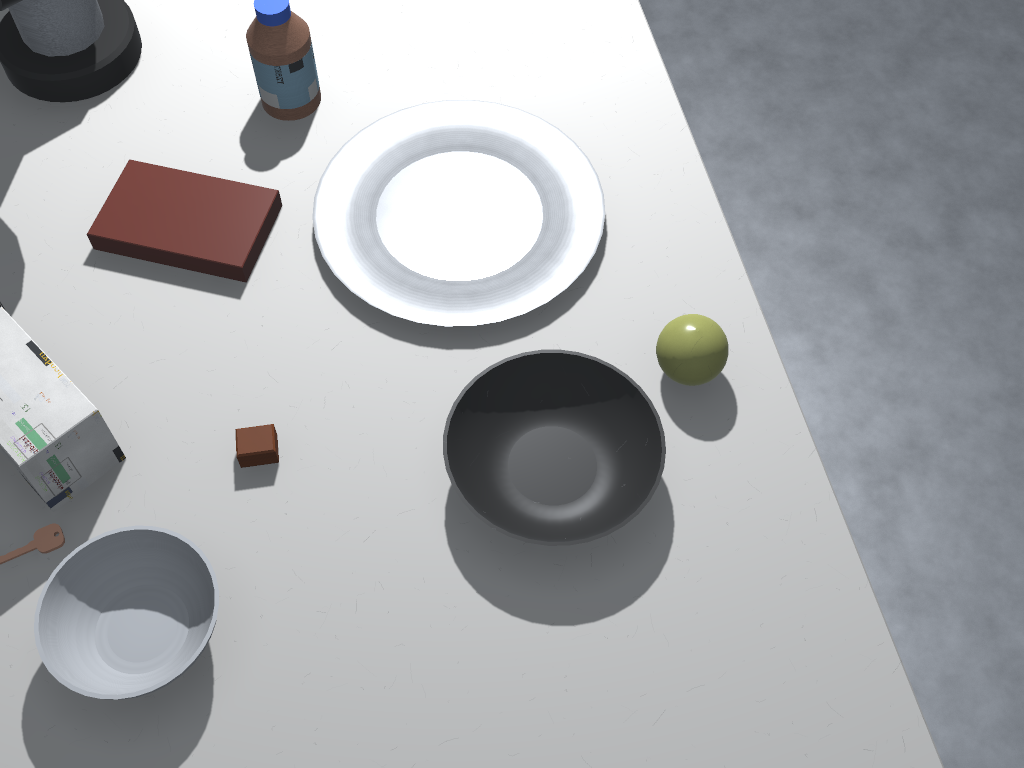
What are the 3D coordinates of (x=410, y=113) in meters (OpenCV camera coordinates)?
(-0.093, -0.248, 1.076)

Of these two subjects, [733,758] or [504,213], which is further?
[504,213]

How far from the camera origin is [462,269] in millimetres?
996

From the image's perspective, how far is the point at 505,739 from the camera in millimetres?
795

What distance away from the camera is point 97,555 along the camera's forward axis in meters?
0.83

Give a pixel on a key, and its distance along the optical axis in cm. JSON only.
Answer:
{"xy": [39, 542], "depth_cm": 86.3}

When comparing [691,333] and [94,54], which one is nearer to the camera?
[691,333]

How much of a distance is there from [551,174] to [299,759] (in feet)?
1.77

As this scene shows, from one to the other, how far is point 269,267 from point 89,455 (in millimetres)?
228

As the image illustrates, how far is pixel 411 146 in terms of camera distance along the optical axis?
106.3 cm

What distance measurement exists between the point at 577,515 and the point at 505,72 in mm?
471

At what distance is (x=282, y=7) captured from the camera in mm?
1004

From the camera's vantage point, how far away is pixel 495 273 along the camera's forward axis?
994mm

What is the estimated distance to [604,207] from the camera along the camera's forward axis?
1.02m

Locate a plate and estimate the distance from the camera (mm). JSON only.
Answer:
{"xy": [458, 213], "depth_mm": 1028}

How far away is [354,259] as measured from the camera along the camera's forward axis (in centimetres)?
99.1

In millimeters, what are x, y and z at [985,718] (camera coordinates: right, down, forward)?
(578, 408, 1432)

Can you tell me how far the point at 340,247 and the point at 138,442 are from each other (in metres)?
0.23

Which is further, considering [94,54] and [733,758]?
[94,54]
